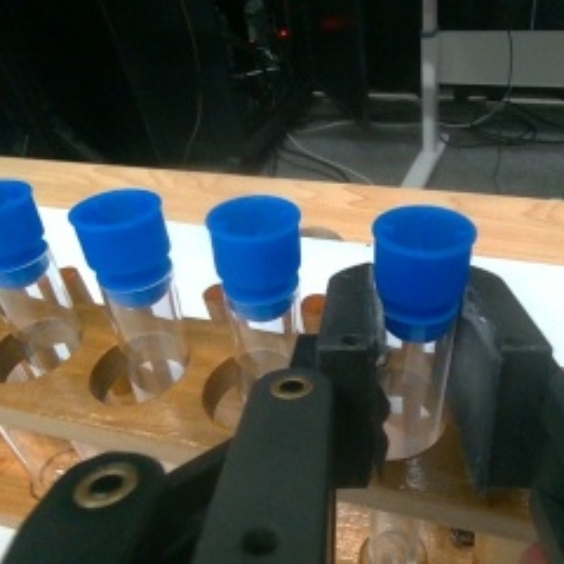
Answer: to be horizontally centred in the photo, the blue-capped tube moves right.
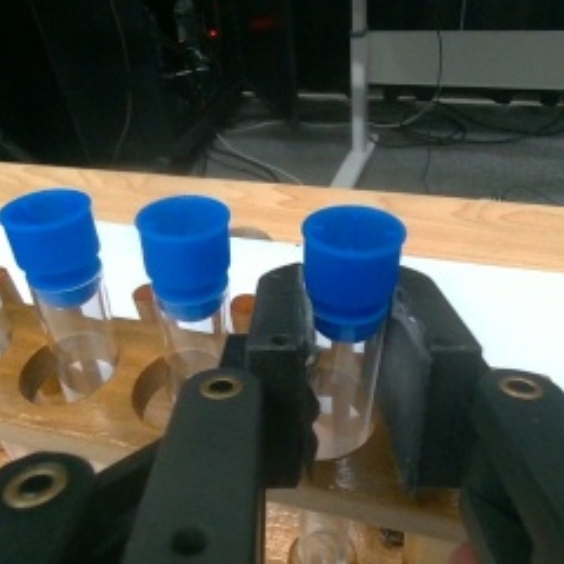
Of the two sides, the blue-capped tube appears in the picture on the left.
